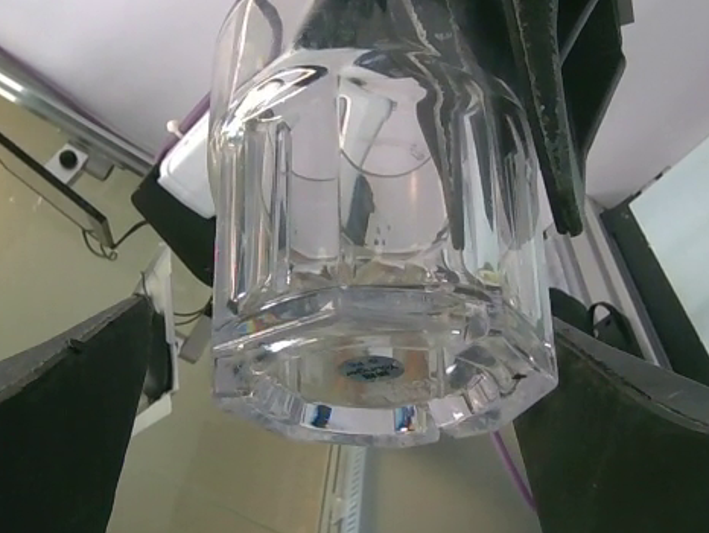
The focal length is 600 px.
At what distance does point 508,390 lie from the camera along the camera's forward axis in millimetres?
114

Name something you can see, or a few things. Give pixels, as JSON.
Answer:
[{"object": "small clear glass", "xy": [381, 239]}]

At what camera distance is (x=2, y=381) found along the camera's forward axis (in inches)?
3.54

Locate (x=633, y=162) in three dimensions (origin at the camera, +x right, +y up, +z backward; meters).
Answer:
(0.336, 0.126, -0.726)

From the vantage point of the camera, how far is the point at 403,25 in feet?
0.38

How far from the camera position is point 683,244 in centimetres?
57.9

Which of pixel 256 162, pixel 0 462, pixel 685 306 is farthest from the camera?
pixel 685 306

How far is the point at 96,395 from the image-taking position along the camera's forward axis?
114 millimetres

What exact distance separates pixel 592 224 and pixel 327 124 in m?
0.68

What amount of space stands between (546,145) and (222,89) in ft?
0.23

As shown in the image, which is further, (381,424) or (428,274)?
(381,424)

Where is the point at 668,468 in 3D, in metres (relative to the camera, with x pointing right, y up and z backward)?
(0.040, -0.025, -0.078)

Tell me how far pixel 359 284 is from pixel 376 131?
3.0 centimetres

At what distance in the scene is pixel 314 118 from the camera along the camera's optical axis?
109 millimetres

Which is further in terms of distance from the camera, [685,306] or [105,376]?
[685,306]

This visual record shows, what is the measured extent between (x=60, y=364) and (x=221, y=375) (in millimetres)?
27

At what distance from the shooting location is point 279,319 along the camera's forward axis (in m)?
0.10

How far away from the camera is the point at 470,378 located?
11.2cm
